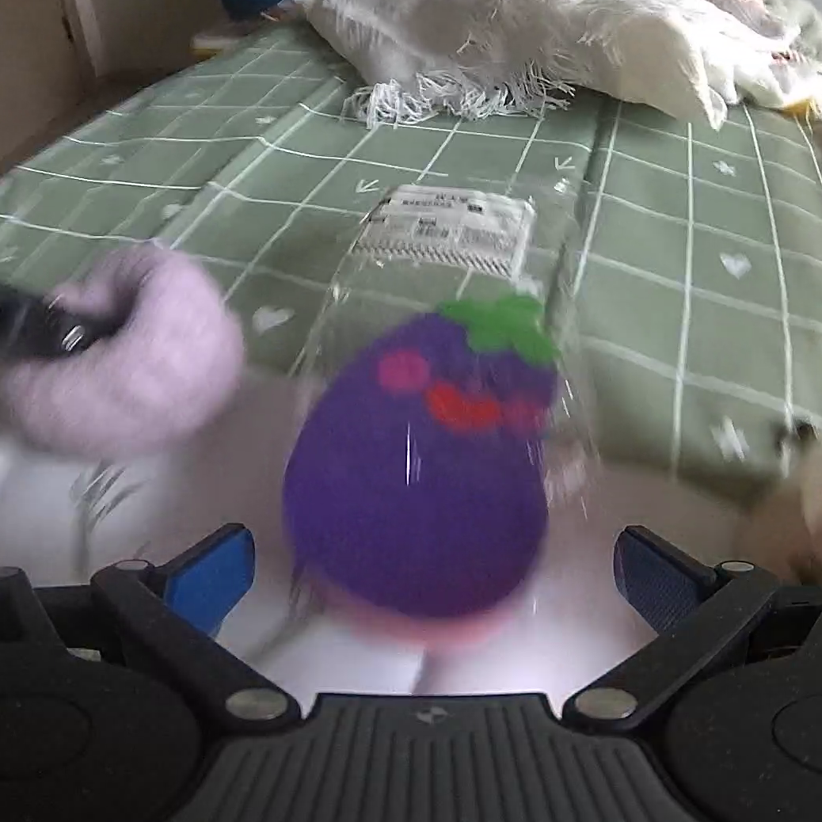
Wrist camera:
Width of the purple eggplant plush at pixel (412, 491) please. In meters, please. 0.063 meters
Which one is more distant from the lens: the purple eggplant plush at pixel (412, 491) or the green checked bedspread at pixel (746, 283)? The green checked bedspread
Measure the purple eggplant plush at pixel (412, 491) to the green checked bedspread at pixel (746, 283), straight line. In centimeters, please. 20.1 centimeters
